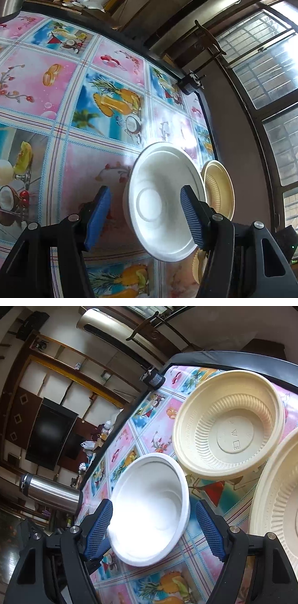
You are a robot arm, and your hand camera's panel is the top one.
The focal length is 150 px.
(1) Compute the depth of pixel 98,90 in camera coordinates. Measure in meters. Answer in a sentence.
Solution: The range from the camera to pixel 98,90 is 0.218 m.
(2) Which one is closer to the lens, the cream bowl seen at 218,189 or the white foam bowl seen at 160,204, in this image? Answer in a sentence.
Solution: Comparing how far the cream bowl seen at 218,189 and the white foam bowl seen at 160,204 are from the camera, the nearer is the white foam bowl.
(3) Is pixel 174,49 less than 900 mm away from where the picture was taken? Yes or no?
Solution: no
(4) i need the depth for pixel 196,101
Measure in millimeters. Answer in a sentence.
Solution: In this image, the depth of pixel 196,101 is roughly 483 mm.
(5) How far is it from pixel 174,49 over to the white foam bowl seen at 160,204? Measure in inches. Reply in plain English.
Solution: Straight-line distance, pixel 174,49 to the white foam bowl seen at 160,204: 59.6 in.
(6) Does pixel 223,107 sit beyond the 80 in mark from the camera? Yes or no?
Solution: no
